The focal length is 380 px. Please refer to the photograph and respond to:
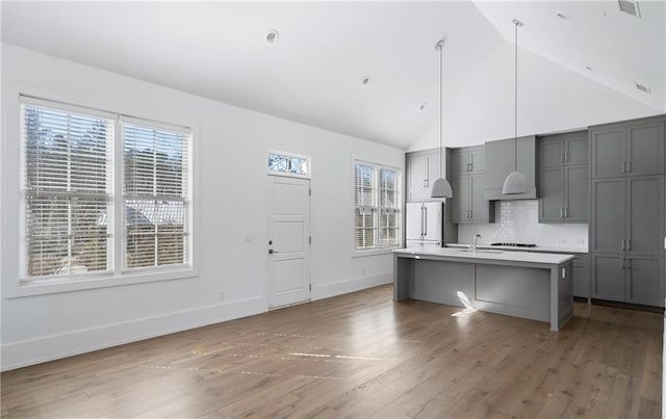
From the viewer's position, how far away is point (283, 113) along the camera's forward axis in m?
5.82

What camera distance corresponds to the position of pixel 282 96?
5.43 m

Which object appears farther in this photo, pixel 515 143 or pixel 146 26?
pixel 515 143

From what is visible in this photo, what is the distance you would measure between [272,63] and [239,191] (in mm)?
1775

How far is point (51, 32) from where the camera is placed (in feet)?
11.5

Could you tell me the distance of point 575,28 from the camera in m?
3.68

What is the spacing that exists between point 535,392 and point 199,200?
163 inches

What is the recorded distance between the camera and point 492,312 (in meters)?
5.38

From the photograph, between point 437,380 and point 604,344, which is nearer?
point 437,380

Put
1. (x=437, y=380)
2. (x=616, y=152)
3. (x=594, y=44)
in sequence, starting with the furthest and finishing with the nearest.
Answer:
1. (x=616, y=152)
2. (x=594, y=44)
3. (x=437, y=380)

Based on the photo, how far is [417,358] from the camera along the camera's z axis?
12.1ft

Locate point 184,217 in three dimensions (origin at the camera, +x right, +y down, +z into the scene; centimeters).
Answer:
(-189, 11, 481)

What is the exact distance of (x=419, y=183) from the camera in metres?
8.12

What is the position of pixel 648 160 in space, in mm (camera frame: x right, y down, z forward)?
(4563, -707, 5438)

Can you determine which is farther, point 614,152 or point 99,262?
point 614,152

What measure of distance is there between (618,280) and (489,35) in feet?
14.1

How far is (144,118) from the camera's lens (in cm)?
439

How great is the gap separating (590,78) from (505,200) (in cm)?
237

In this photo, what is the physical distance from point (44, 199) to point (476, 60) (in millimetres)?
6656

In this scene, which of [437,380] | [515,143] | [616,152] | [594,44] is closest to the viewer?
[437,380]

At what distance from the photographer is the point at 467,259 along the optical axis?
534cm

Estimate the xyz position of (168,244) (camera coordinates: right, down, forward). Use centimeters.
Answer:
(-204, 44, 466)

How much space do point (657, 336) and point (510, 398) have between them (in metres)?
2.71
